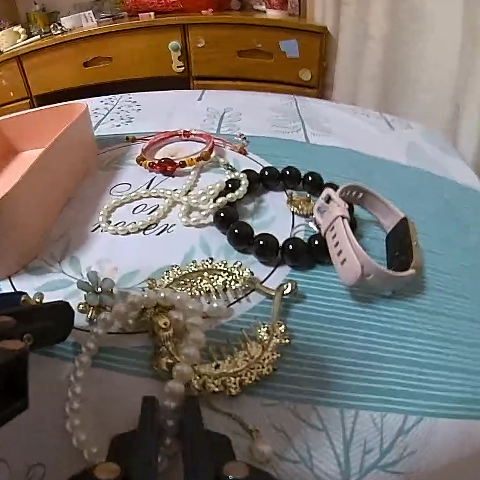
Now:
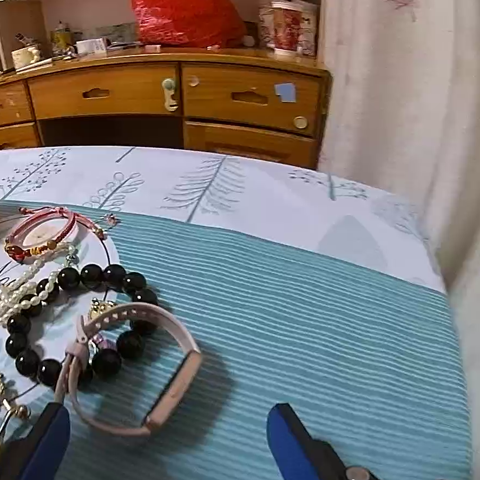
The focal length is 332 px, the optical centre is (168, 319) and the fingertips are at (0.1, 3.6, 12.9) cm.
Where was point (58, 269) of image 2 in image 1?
[233, 173]
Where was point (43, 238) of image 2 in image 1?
[181, 154]
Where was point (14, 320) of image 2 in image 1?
[224, 213]
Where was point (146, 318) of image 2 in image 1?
[353, 199]
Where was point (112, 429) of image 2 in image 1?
[394, 273]
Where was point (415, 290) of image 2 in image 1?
[475, 193]
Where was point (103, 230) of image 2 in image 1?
[242, 146]
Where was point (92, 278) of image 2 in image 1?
[273, 178]
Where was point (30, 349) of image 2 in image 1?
[262, 233]
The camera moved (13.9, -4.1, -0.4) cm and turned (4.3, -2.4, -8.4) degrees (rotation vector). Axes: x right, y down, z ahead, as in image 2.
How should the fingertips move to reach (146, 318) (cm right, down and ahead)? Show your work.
In image 1: (353, 199)
Lens distortion: too large to triangulate
Depth ≈ 17.1 cm
Right of the camera = (x − centre x) × depth / focal length = (146 − 168) × 17.1 / 332 = -1.1 cm
Down from the camera = (y − centre y) × depth / focal length = (318 − 319) × 17.1 / 332 = -0.1 cm
Offset = (right, down, depth) − fingertips = (-1.1, -0.1, 17.1) − (0.1, 3.6, 12.9) = (-1.2, -3.7, 4.2) cm
If I closed now, would that point be between the fingertips? no
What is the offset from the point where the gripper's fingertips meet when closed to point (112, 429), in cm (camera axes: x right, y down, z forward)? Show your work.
In image 1: (394, 273)
Lens distortion: too large to triangulate
Depth ≈ 13.1 cm
Right of the camera ≈ -2.3 cm
Down from the camera ≈ 4.5 cm
Offset = (right, down, depth) − fingertips = (-2.3, 4.5, 13.1) − (0.1, 3.6, 12.9) = (-2.4, 0.9, 0.2) cm
If I closed now, would that point be between the fingertips? maybe
